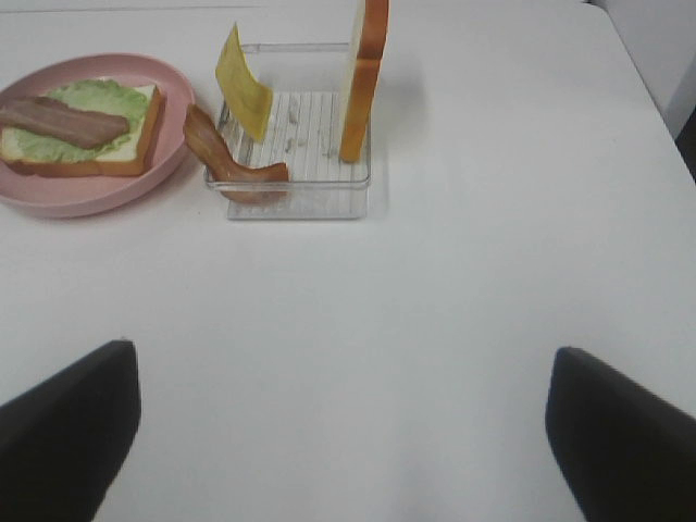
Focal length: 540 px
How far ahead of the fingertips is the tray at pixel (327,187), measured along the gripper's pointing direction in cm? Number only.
30.9
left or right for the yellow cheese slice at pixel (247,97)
left
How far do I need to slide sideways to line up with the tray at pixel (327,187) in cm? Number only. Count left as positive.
1.0
